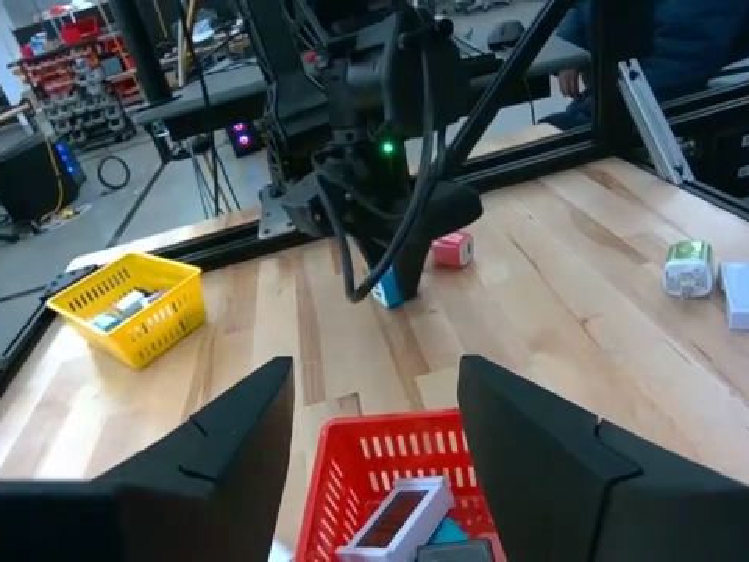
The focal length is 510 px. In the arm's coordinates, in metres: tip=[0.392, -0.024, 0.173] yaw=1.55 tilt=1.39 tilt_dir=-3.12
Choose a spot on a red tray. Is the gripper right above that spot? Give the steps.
Red tray: at (367, 453)
Where the gripper would land: below the image
Error right in the image ~ -0.032 m
Error up in the image ~ 0.112 m
Image right, in the arm's axes = (cos(yaw), sin(yaw)) = (cos(1.55), sin(1.55)) = (0.021, 1.000)
Image up, in the arm's axes = (-sin(yaw), cos(yaw)) = (-1.000, 0.021)
Move = error right * image right + error up * image up = -0.032 * (0.021, 1.000) + 0.112 * (-1.000, 0.021) = (-0.113, -0.030) m
Goal = tip + move = (0.392, -0.024) + (-0.113, -0.030) = (0.279, -0.054) m
Length of the move = sqrt((-0.113)**2 + (-0.030)**2) = 0.117 m
Lined up (within 0.02 m)? 0.117 >= 0.02, so no
